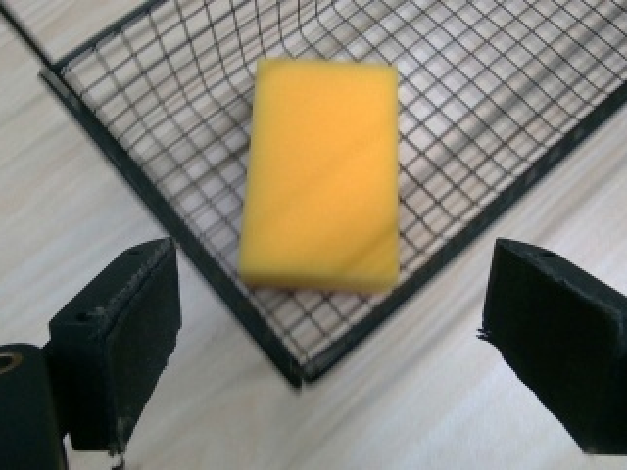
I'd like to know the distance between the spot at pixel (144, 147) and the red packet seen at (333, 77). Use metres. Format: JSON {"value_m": null}
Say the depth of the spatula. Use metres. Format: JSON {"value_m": null}
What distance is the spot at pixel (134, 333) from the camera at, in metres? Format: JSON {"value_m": 0.071}
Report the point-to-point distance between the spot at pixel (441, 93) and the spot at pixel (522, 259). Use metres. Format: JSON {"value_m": 0.180}
